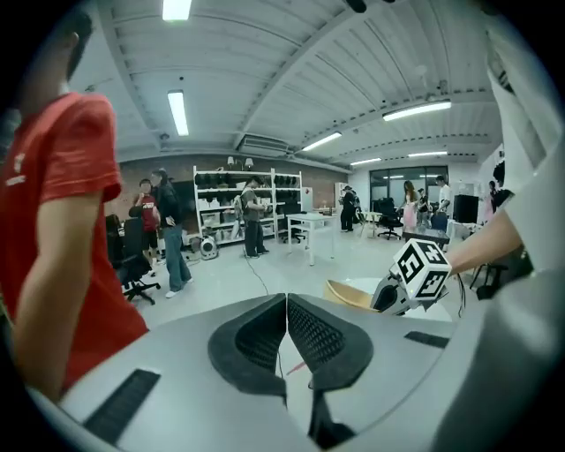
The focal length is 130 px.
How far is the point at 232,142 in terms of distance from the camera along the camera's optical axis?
11.463 ft

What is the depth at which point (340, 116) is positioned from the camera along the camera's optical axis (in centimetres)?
238.5

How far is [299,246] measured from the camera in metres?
3.261

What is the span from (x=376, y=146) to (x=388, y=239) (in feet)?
10.355

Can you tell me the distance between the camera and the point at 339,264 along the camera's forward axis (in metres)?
2.296

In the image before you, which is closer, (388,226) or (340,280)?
(340,280)

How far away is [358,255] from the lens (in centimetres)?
256.8

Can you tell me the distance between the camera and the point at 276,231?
4.061 metres

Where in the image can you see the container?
(350, 296)

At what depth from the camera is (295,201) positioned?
4.301m

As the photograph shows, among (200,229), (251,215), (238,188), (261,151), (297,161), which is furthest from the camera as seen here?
(297,161)

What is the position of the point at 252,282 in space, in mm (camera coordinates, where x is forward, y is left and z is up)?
(1837, 469, -831)

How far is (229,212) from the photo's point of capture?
325.9 cm

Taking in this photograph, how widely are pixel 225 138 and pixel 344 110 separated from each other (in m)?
3.089

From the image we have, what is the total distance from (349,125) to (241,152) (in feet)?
10.142

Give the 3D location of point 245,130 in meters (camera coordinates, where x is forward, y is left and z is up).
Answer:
(2.632, 0.885, 2.230)

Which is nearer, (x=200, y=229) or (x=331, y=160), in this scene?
(x=200, y=229)

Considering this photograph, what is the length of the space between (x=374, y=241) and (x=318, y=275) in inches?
94.30
